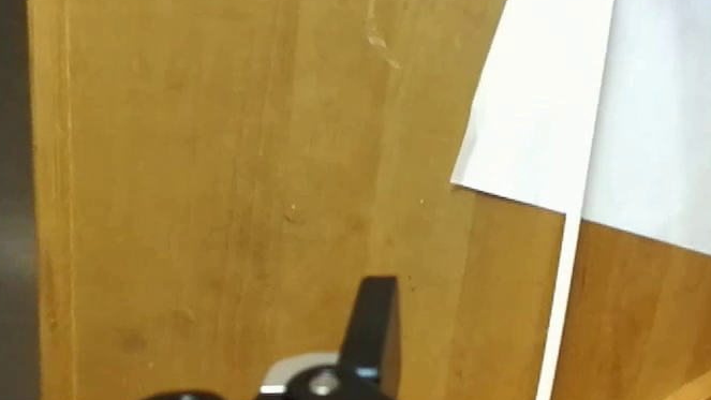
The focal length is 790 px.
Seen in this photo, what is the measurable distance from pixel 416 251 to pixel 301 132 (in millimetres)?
80

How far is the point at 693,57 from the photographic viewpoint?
0.364 meters

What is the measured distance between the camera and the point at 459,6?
33.9cm

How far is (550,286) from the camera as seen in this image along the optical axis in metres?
0.393

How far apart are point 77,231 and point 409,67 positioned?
154mm

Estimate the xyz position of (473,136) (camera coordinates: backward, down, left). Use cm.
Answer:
(-35.9, -2.9, -5.5)

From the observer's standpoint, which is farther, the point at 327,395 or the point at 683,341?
the point at 683,341

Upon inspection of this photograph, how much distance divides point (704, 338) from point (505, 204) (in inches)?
6.00

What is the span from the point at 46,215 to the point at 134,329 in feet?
0.203

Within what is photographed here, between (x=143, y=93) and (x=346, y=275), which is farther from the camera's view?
(x=346, y=275)

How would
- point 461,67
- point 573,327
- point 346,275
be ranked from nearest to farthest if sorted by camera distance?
1. point 461,67
2. point 346,275
3. point 573,327

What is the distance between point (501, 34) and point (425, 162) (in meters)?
0.067

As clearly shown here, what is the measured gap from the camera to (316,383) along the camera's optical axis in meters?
0.116

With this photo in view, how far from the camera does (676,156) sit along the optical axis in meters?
0.381

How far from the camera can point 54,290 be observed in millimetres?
352

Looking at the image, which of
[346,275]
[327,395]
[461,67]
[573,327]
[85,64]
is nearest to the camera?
[327,395]

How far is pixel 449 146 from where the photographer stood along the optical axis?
359mm

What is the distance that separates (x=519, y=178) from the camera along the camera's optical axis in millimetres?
370

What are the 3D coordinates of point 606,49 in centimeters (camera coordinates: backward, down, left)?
(-35.6, -7.1, -11.7)

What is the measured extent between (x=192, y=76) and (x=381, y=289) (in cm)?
20.5

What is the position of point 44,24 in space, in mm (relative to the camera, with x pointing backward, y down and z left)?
(-320, -67, 116)

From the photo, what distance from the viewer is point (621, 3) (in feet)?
1.147
